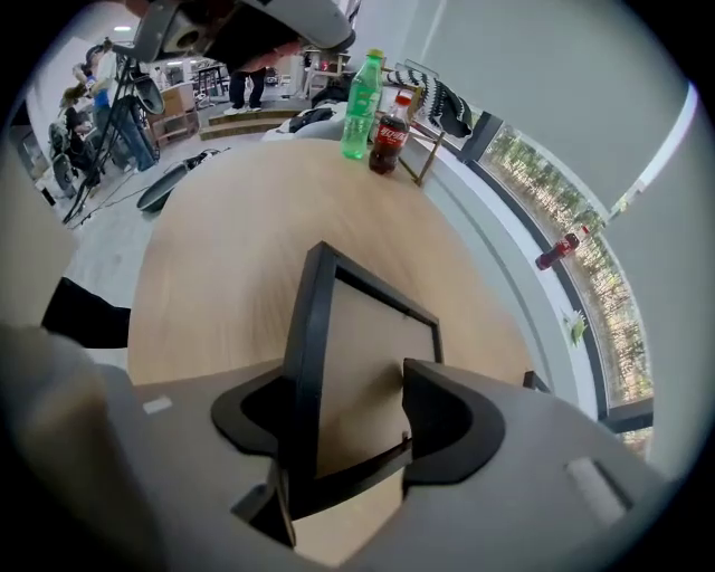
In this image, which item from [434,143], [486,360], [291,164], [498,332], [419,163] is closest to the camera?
[486,360]

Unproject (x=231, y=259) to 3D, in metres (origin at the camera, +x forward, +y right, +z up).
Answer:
(0.164, -0.140, 0.023)

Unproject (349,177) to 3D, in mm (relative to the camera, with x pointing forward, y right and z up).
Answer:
(299, -14, 202)

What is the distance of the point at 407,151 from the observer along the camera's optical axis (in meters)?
1.022

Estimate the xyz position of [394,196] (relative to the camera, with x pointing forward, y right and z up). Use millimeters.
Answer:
(296, 73, 160)

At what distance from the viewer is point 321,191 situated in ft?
0.844

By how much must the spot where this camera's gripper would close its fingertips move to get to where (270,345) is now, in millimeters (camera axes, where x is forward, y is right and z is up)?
(26, -68, -4)

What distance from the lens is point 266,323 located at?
0.141 m

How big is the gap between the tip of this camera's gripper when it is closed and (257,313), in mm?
96

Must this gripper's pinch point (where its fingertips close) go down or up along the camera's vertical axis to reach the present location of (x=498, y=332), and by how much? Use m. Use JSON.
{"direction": "down", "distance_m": 0.022}

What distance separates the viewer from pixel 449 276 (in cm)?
22.3

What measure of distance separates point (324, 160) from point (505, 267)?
75.3cm

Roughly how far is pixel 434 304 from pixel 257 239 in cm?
22.9

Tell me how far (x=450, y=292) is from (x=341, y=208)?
0.652 feet

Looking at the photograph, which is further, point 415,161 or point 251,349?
point 415,161

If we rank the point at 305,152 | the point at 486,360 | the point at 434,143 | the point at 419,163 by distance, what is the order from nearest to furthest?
1. the point at 486,360
2. the point at 305,152
3. the point at 434,143
4. the point at 419,163

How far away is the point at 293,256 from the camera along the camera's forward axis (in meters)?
0.184

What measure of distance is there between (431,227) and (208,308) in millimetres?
331

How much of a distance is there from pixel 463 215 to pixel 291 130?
54.78 inches

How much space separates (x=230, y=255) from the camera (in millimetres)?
166

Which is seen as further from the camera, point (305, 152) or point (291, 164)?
point (305, 152)

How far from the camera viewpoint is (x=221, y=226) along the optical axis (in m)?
0.183

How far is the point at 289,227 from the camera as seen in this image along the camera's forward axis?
8.08 inches

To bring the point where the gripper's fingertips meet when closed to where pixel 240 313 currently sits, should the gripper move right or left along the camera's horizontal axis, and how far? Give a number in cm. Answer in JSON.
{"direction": "left", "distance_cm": 10.2}

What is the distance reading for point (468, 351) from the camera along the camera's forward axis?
172mm

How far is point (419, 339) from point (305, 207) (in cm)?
22.5

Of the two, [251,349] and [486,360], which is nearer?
[251,349]
